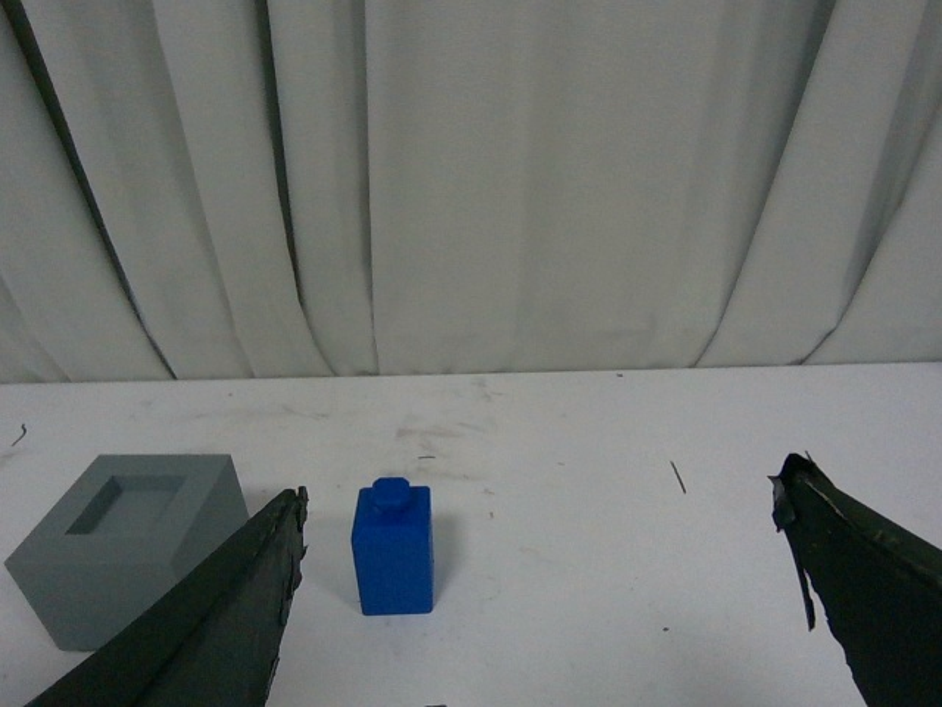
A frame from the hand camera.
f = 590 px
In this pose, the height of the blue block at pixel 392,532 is 3.5 inches.
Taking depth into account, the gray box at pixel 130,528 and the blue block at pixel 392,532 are 6.4 inches apart.
